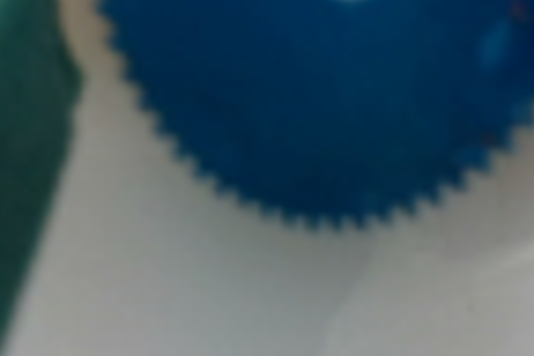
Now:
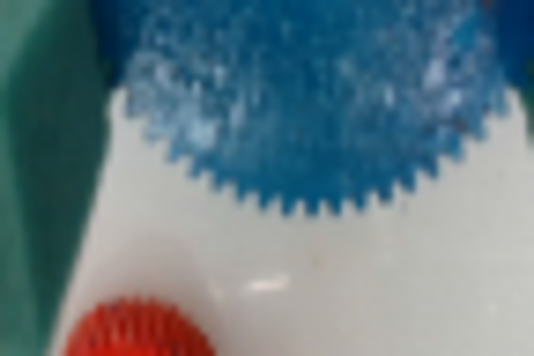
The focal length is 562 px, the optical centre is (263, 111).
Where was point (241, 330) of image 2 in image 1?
out of view
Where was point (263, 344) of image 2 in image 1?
out of view
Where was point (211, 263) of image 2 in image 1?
out of view
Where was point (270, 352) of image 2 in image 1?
out of view
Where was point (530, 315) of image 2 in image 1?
out of view
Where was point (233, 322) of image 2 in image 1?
out of view
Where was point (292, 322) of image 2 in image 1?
out of view
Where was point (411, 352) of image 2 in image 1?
out of view
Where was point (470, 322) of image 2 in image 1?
out of view
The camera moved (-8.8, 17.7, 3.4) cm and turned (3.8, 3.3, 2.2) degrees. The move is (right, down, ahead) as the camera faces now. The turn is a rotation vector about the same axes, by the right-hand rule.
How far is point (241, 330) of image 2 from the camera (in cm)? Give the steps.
Same point in image 1: out of view, so can't triangulate
Estimated depth ≈ 33.3 cm
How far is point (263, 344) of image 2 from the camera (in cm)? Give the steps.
Same point in image 1: out of view, so can't triangulate
Estimated depth ≈ 33.7 cm
